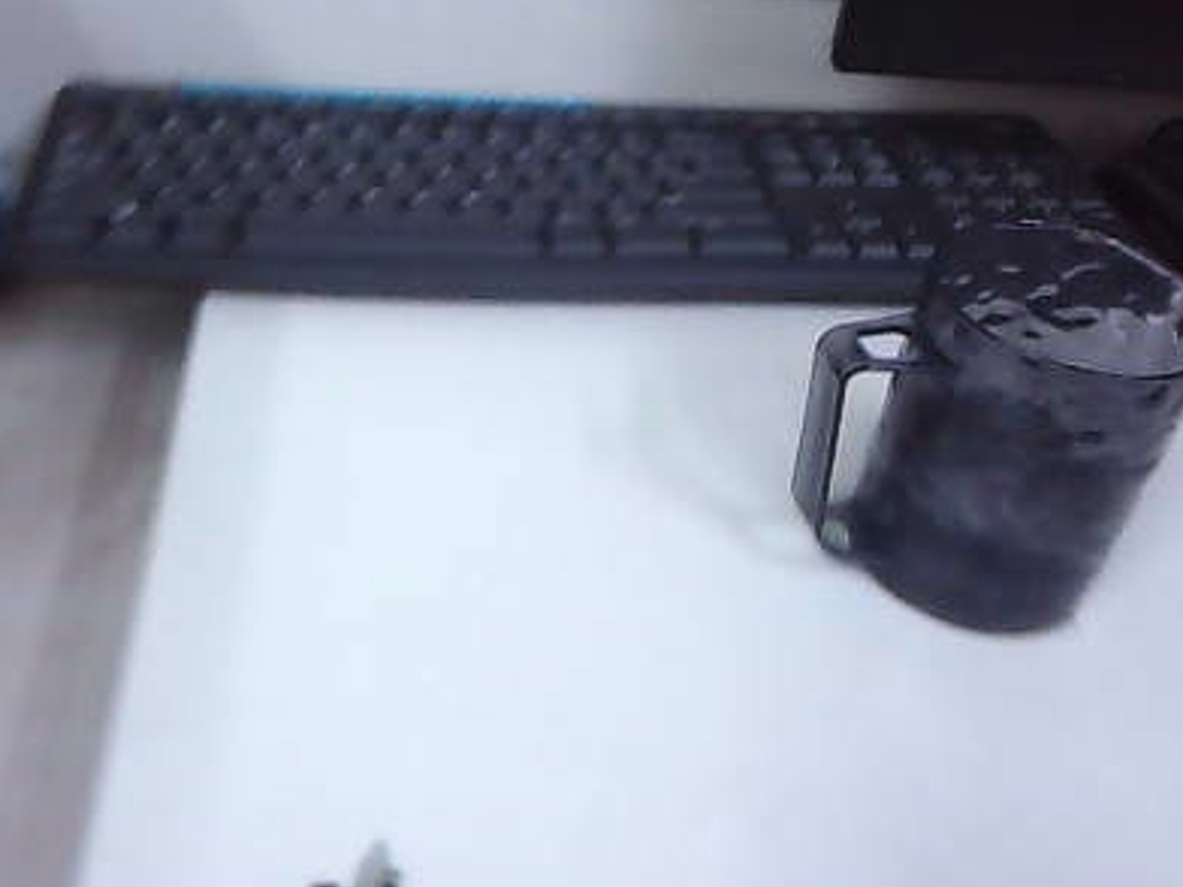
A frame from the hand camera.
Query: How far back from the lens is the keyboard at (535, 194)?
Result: About 53.7 cm.
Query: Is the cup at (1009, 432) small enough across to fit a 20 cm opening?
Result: yes
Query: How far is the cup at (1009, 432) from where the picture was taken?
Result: Estimated at 37.6 cm.
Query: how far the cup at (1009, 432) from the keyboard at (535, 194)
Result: Somewhere around 22.2 cm.
